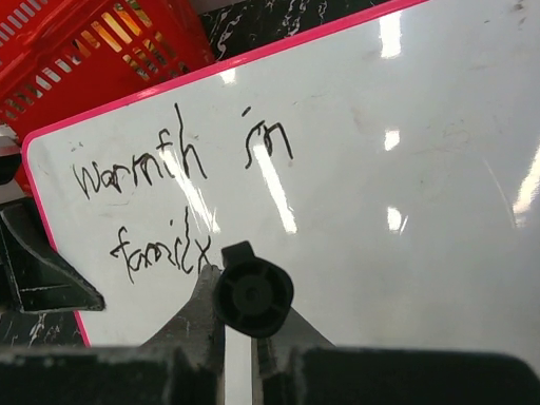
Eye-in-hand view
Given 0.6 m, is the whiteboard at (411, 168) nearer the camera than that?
Yes
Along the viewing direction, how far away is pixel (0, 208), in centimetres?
Estimated at 34.4 cm.
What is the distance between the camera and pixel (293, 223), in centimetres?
26.7 cm.
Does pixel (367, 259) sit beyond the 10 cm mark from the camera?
Yes
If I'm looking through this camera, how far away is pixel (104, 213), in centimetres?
Close to 33.3 cm.
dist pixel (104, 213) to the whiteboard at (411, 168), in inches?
That's roughly 9.4 in.
